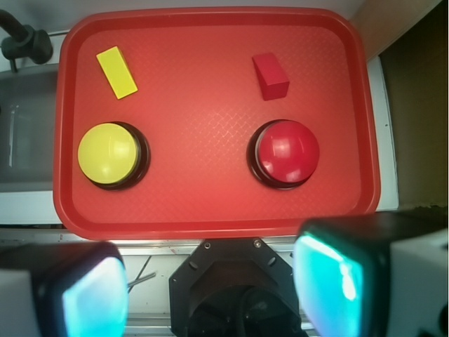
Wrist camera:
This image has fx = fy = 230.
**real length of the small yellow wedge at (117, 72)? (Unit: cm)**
around 6.2 cm

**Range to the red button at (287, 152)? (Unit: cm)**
It's 26.8 cm away.

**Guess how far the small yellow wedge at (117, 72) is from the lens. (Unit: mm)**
Approximately 291 mm.

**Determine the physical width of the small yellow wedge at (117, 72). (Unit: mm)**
Approximately 31 mm.

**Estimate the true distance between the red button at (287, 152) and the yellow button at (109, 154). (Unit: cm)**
I get 20.6 cm.

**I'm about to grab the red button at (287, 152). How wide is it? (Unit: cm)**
Roughly 7.7 cm.

